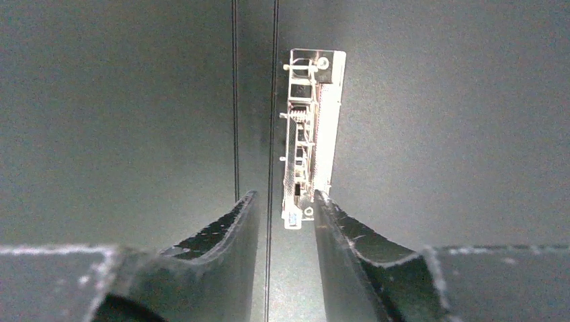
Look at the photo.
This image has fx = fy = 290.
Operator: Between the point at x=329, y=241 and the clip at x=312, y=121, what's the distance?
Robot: about 0.091 metres
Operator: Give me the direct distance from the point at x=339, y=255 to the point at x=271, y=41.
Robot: about 0.116 metres
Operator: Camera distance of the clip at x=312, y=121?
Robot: about 0.160 metres
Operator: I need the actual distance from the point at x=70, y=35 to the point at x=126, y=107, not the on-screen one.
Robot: about 0.041 metres
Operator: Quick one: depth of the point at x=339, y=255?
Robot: about 0.067 metres
